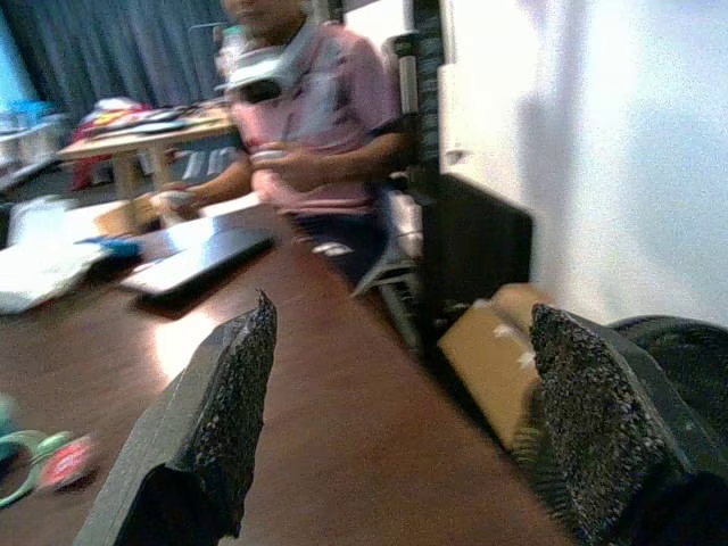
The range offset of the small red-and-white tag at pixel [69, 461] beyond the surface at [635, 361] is 19.4 centimeters.
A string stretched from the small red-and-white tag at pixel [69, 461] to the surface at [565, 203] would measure 90.2 centimeters.
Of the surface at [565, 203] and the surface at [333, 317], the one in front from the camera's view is the surface at [333, 317].
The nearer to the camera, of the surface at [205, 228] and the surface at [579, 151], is the surface at [205, 228].
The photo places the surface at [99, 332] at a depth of 41.1 centimeters.
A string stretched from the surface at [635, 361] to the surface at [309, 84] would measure 95.2 centimeters.
